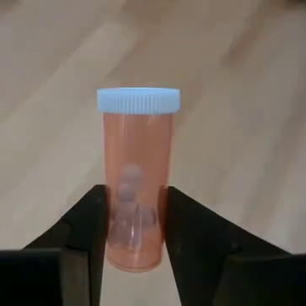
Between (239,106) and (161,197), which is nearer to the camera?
(161,197)

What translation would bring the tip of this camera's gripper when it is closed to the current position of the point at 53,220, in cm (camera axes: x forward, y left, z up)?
(14.1, 8.8, -4.4)

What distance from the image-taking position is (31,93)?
27.9 cm

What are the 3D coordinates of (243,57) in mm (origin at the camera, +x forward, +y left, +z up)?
(364, -110, 119)

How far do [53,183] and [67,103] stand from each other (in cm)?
8.6

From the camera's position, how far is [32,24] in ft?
0.957

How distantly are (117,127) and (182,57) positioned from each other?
26.9cm

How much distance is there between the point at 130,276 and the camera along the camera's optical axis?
0.857ft

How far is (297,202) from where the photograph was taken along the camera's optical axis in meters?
0.314

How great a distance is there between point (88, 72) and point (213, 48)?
16.0cm

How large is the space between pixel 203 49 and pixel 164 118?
287 millimetres

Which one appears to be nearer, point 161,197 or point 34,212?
point 161,197

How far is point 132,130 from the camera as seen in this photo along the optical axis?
0.288 ft

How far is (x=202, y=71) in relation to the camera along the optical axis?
0.335m

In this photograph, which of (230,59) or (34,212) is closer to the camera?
(34,212)

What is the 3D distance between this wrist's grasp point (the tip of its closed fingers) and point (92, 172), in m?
0.178

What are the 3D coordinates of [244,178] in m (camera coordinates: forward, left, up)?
(0.302, -0.093, -0.027)

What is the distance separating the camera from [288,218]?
30.3 centimetres

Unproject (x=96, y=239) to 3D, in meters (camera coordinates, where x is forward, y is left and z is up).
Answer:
(0.072, 0.015, -0.023)

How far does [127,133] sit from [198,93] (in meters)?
0.247

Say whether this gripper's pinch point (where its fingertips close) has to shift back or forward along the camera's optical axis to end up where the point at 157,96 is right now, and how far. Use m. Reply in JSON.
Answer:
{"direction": "back", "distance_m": 0.023}

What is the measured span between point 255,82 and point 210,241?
32.6 cm

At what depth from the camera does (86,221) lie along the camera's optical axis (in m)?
0.074

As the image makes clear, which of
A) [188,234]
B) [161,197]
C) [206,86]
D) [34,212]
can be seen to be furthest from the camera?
[206,86]

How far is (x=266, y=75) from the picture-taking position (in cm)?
36.5

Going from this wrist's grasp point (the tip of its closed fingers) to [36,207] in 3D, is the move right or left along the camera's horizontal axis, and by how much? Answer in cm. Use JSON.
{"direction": "left", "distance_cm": 10.4}

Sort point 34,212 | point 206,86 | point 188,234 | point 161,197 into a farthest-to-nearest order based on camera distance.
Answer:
point 206,86 → point 34,212 → point 161,197 → point 188,234
